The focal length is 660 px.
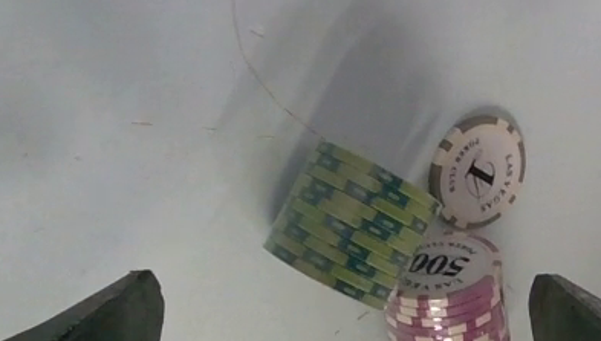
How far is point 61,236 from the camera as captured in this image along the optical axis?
6.85 inches

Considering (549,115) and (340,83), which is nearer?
(340,83)

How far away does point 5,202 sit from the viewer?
16.7 cm

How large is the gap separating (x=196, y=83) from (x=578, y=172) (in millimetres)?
153

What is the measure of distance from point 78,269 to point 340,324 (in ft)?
0.281

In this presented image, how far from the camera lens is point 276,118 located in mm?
190

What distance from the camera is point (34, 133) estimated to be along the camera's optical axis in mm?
166

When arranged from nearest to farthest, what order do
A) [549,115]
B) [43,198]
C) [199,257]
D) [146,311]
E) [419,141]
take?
[146,311] → [43,198] → [199,257] → [419,141] → [549,115]

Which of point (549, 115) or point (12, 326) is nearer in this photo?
point (12, 326)

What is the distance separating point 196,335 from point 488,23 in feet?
0.443

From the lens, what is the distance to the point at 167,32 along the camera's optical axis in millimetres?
173

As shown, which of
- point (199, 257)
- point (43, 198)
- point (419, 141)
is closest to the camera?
point (43, 198)

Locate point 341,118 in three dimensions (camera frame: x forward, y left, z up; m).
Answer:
(0.199, -0.013, 0.015)

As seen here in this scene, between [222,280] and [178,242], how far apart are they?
1.9 cm

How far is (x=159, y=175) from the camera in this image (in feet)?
0.593

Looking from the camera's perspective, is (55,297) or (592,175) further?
(592,175)

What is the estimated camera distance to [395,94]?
205 mm

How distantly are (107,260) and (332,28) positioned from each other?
9.0 cm

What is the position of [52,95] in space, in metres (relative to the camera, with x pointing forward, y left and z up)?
(0.165, 0.060, 0.018)

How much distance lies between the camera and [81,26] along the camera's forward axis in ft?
0.539

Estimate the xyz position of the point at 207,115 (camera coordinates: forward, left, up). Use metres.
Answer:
(0.182, 0.025, 0.015)

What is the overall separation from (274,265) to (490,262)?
0.066 m

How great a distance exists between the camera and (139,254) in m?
0.183
